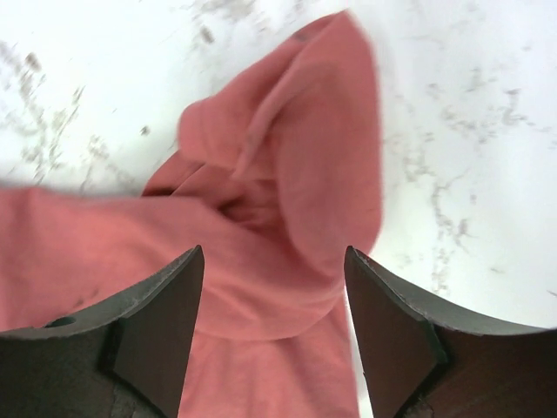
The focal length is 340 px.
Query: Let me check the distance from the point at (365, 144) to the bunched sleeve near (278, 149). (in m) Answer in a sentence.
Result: I'd say 0.049 meters.
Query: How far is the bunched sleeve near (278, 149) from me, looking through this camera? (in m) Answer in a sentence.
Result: It's about 0.176 meters away.
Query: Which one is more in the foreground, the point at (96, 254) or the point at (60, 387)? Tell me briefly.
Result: the point at (60, 387)
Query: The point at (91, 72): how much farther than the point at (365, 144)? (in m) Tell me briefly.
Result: By about 0.057 meters.
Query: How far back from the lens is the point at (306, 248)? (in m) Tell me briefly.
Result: About 0.192 meters from the camera.
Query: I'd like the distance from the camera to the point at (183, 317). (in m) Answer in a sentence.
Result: The point at (183, 317) sits about 0.118 meters away.
